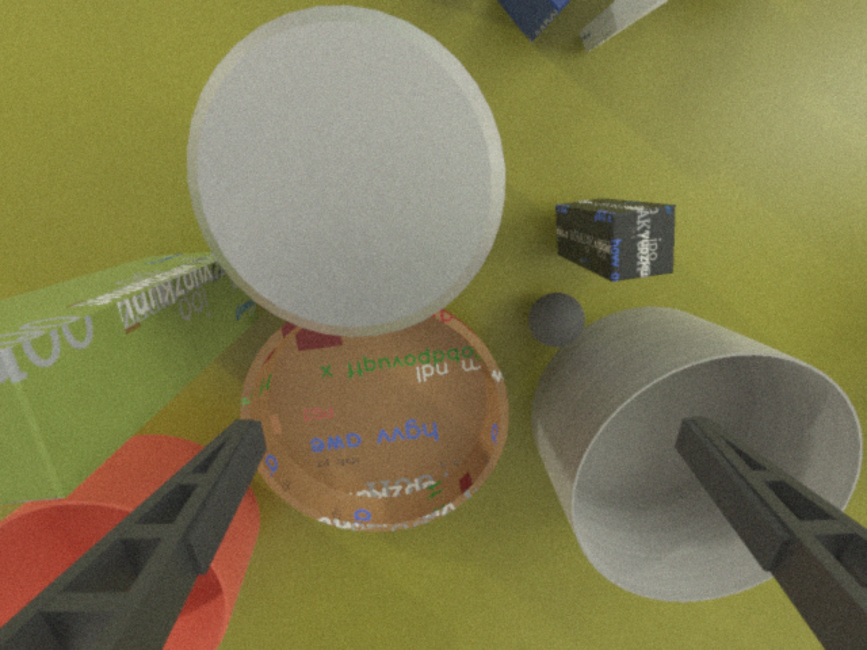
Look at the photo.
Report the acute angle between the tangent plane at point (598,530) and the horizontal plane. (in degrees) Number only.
89
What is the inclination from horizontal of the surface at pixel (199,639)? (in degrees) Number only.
87
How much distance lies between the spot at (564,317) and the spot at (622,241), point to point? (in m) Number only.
0.054
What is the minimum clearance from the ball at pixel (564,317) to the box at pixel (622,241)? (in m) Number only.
0.016
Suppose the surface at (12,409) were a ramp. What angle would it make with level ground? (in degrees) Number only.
0
